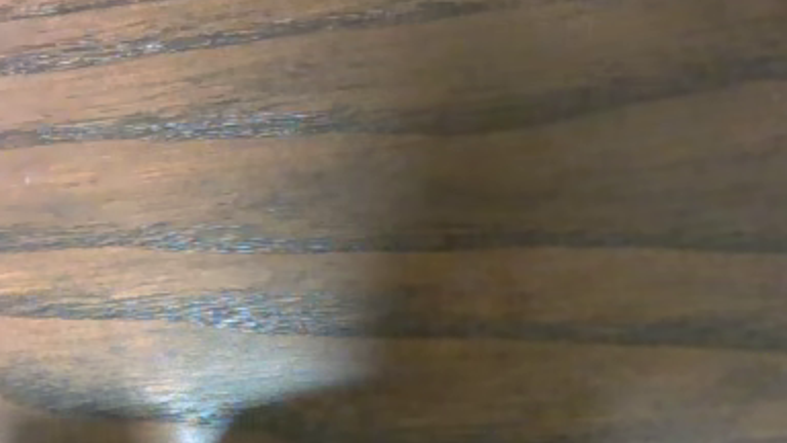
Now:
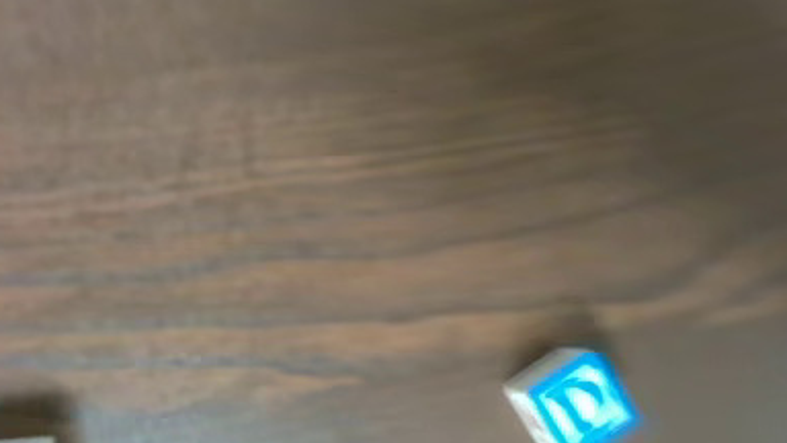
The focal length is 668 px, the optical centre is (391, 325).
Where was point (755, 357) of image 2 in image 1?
out of view
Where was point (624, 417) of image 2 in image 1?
out of view
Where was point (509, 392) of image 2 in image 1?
out of view
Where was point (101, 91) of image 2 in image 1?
out of view
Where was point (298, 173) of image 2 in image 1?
out of view
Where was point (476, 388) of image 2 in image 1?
out of view
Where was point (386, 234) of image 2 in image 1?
out of view
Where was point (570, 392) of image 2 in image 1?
out of view
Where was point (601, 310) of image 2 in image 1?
out of view
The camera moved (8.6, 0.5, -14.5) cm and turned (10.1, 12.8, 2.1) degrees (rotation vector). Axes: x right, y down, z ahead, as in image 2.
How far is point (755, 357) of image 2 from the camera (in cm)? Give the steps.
Same point in image 1: out of view, so can't triangulate
Depth by eye ≈ 27.4 cm
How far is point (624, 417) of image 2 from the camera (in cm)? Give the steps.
Same point in image 1: out of view, so can't triangulate
Depth by eye ≈ 23.6 cm
